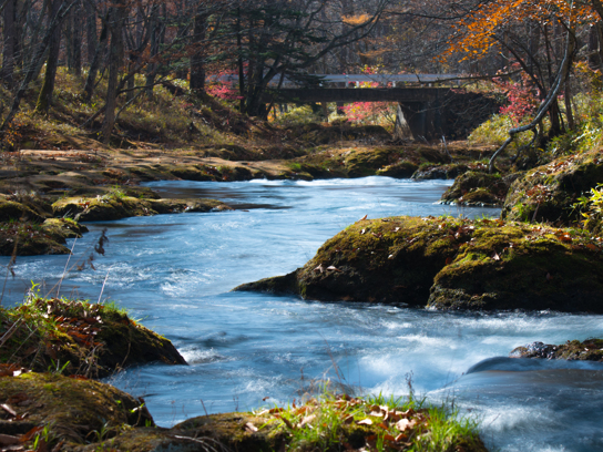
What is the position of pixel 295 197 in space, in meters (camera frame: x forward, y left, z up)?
(22.03, 0.16, 0.79)

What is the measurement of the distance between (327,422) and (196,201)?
15.5m

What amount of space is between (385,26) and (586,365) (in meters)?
47.3

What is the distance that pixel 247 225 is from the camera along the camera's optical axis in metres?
16.2

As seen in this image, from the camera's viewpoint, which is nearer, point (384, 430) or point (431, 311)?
point (384, 430)

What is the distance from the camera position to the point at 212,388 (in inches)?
225

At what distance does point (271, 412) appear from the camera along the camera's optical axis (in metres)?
3.96

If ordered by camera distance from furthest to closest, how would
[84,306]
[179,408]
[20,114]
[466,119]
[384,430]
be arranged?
[466,119], [20,114], [84,306], [179,408], [384,430]

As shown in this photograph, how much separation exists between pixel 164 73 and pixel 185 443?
33179 millimetres

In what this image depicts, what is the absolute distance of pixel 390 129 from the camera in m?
44.3

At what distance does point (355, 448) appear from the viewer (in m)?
3.60

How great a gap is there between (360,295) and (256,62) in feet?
98.3

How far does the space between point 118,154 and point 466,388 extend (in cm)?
2235

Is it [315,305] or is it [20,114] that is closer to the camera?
[315,305]

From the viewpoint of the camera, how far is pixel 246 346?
7.20 metres

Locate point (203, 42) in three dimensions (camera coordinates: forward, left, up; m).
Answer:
(33.72, 4.14, 7.80)

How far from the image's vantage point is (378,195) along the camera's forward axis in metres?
22.4

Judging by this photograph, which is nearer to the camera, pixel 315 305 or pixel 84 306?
pixel 84 306

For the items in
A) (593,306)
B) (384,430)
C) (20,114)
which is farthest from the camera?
(20,114)

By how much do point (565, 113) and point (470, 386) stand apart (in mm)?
19364

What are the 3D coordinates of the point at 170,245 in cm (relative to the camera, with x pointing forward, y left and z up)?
(1365, 226, -34)

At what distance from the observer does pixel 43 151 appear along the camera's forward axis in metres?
24.2

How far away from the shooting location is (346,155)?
31.7 metres
